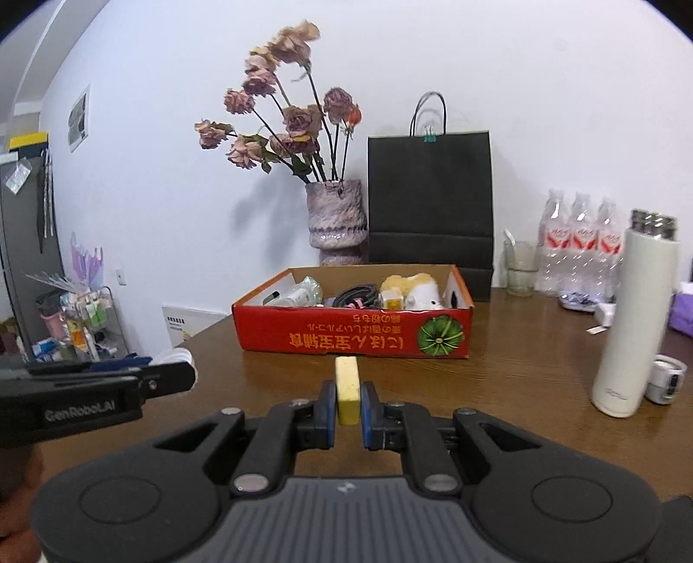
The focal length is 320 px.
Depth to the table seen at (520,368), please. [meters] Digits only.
0.348
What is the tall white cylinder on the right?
It is a white bottle that looks like a thermos, with a metallic top.
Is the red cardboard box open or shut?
Open at the top
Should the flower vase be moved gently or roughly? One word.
Gently
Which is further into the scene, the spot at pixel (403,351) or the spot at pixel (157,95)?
spot at pixel (157,95)
